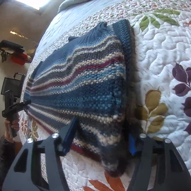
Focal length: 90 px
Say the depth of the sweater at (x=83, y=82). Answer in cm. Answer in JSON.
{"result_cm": 11.2}

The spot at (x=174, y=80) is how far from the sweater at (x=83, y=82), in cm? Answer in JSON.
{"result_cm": 11.7}

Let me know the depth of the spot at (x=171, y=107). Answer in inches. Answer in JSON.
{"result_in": 3.0}

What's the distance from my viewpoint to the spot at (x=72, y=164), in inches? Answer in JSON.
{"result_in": 6.3}

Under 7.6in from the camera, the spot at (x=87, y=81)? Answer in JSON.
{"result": true}

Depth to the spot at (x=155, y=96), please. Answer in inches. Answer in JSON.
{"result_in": 3.7}

